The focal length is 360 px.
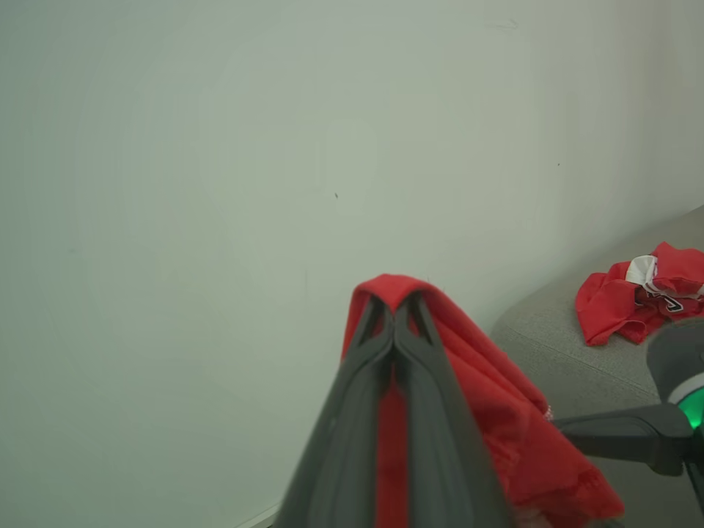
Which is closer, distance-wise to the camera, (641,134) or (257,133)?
(257,133)

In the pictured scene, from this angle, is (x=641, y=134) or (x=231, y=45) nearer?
(x=231, y=45)

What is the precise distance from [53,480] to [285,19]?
72.3cm

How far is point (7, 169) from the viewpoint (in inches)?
17.03

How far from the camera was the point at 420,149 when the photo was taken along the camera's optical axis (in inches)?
25.33

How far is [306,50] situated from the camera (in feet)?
1.756

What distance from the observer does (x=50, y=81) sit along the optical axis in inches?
16.94

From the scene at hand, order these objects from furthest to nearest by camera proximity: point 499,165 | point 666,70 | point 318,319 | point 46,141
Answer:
point 666,70
point 499,165
point 318,319
point 46,141

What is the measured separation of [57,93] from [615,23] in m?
1.101

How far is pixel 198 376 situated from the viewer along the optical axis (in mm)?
557

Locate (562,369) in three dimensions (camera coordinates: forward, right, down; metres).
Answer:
(0.488, 0.314, 0.157)

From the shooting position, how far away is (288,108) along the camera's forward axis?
21.38 inches

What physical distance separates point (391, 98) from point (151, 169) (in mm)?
380

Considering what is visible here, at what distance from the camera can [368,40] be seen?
1.861ft

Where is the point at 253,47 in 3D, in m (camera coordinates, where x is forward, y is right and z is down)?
(0.508, -0.134, -0.299)

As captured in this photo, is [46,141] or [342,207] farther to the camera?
[342,207]

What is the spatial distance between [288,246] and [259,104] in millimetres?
210

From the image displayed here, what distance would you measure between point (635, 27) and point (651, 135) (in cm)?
30.3

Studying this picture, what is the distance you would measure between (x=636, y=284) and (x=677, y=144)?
36.83 inches

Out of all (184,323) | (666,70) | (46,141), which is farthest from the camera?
(666,70)

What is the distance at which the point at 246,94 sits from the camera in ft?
1.697

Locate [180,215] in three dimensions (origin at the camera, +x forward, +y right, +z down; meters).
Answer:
(0.514, -0.234, -0.066)

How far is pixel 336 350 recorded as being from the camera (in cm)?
64.3
